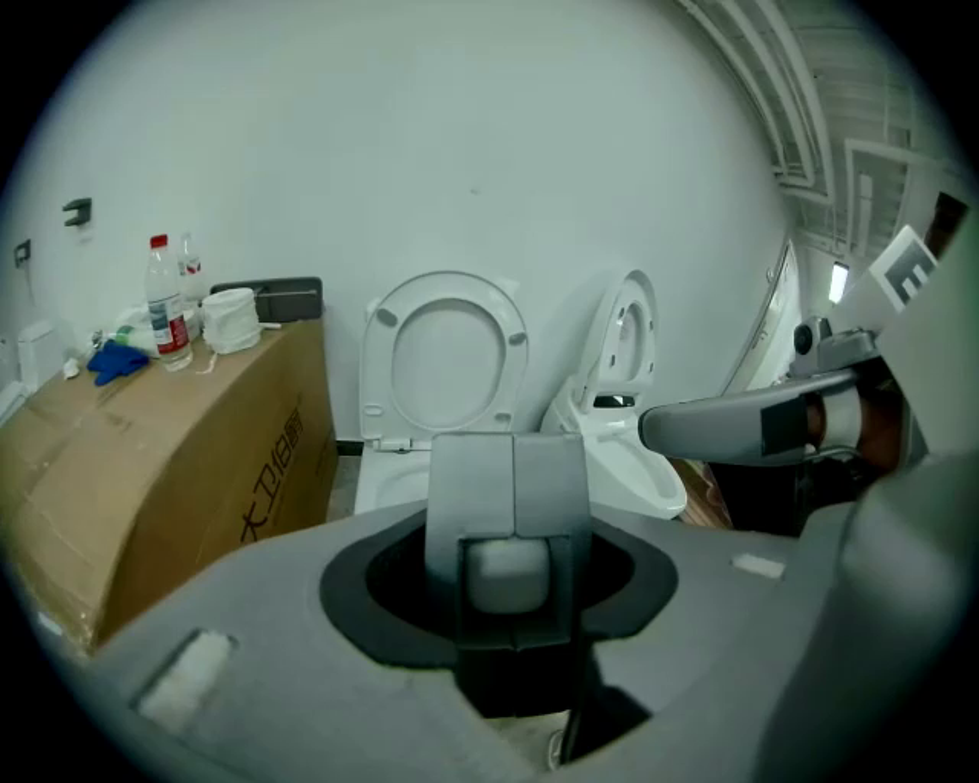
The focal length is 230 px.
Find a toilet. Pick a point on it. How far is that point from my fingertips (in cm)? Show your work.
Where the fingertips would meet: at (508, 494), depth ~ 11.0 cm
Toilet: at (444, 349), depth ~ 46.1 cm
Forward = object depth - fingertip depth = 46.1 - 11.0 = 35.1 cm
Right of the fingertips ~ -10.7 cm
Down from the fingertips ~ -13.4 cm
Straight-line distance = sqrt(forward**2 + right**2 + down**2) = sqrt(35.1**2 + (-10.7)**2 + (-13.4)**2) = 39.1 cm
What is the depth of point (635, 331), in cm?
85.1
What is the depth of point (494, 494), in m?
0.076
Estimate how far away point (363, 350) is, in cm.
39.3
